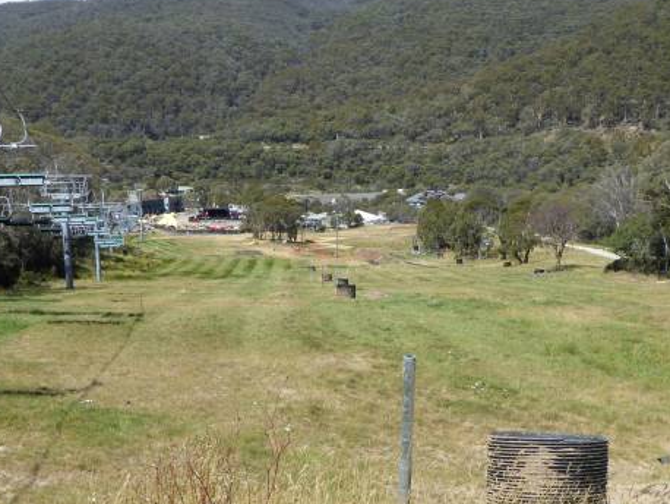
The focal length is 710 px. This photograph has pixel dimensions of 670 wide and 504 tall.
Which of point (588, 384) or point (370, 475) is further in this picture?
point (588, 384)

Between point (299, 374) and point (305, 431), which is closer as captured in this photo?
point (305, 431)

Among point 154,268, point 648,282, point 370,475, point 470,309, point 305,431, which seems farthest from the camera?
point 154,268

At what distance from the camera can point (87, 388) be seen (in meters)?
11.8

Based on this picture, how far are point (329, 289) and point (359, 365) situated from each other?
19540mm

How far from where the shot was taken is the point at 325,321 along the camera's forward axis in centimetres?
2174

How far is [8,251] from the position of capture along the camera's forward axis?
148ft

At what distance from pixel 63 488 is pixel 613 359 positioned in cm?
1397

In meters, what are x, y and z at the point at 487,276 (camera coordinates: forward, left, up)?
(48.00, -10.27, -1.72)

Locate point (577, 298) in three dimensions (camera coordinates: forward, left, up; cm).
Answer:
(3176, -1076, -211)

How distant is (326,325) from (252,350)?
4.50 meters

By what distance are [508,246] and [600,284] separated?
2515cm

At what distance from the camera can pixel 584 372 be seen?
1591cm

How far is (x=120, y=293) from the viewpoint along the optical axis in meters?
31.1

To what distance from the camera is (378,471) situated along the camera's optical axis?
875 centimetres

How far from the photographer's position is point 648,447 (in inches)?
425

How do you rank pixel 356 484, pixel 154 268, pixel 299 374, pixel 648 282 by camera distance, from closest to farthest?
1. pixel 356 484
2. pixel 299 374
3. pixel 648 282
4. pixel 154 268

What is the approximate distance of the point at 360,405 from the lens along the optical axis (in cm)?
1250

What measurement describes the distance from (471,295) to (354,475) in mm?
26577

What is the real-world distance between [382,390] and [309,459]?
17.2ft

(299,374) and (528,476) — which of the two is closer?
(528,476)

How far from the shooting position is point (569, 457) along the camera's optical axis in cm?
679

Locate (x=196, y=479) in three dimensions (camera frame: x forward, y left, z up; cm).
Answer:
(283, 57, -95)
